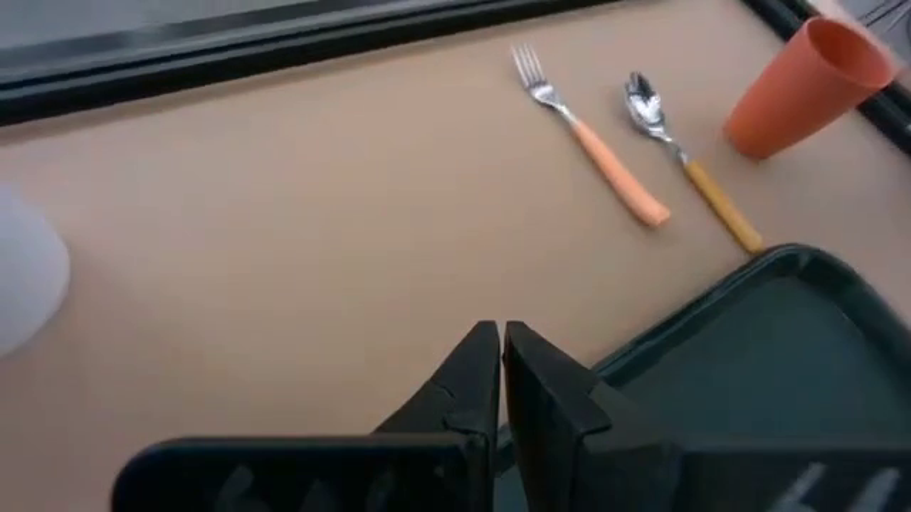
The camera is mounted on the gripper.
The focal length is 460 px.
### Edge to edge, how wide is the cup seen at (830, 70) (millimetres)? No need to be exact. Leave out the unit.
70

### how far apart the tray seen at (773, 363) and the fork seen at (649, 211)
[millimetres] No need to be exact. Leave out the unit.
140

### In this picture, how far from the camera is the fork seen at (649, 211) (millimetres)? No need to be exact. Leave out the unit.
358

